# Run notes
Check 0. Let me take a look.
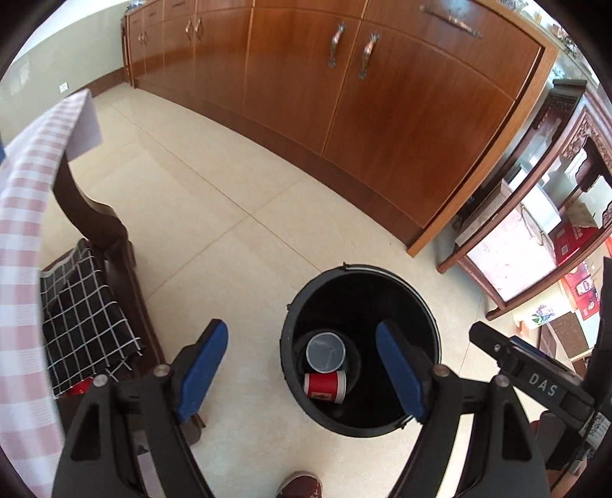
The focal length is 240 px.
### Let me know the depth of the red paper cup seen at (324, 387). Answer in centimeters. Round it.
40 centimetres

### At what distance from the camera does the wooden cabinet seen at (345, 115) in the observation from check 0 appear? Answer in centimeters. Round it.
53 centimetres

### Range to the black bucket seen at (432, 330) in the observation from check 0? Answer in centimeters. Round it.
30 centimetres

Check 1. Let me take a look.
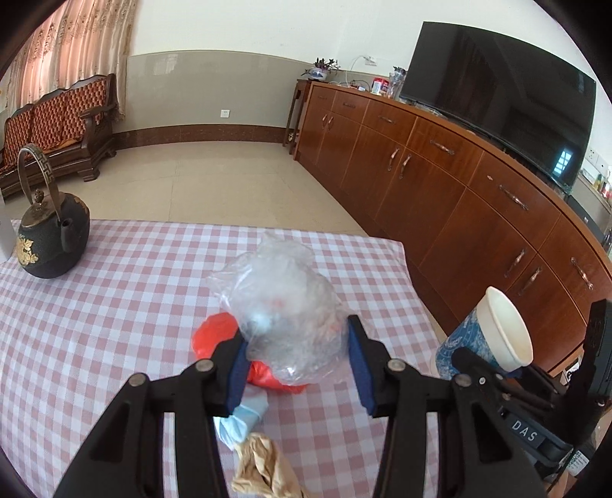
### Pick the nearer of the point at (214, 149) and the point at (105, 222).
The point at (105, 222)

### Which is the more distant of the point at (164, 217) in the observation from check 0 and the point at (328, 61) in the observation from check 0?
The point at (164, 217) in the observation from check 0

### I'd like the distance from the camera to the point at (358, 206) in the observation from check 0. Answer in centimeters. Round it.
73 centimetres

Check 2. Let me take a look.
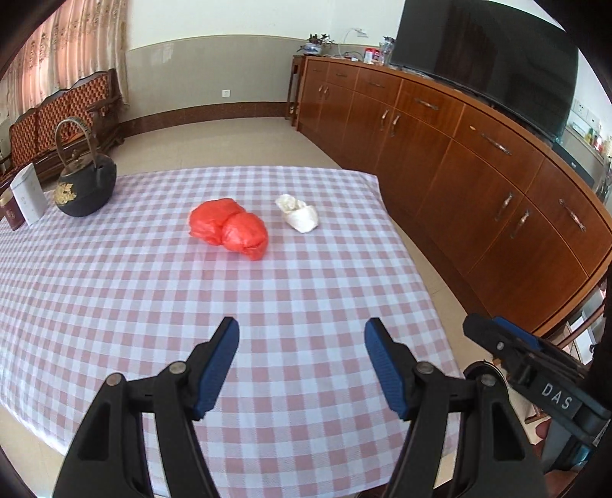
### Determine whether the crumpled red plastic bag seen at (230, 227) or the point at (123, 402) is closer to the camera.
The point at (123, 402)

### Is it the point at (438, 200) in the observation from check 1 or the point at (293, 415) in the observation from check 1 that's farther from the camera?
The point at (438, 200) in the observation from check 1

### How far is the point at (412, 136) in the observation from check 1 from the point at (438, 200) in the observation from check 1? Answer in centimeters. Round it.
34 centimetres

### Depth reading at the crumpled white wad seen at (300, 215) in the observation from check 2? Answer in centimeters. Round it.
32 centimetres

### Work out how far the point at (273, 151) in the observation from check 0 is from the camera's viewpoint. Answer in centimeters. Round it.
82 centimetres

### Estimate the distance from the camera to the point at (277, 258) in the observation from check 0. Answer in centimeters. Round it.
60 centimetres

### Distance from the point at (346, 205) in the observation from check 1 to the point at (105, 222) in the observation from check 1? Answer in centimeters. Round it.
135 centimetres

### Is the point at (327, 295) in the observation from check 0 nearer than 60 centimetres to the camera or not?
Yes

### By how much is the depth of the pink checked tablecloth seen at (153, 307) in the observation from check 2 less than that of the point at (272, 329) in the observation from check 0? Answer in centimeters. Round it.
29 centimetres

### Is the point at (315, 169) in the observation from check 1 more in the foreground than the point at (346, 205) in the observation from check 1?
No

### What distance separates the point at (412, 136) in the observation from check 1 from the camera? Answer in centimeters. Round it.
89 centimetres

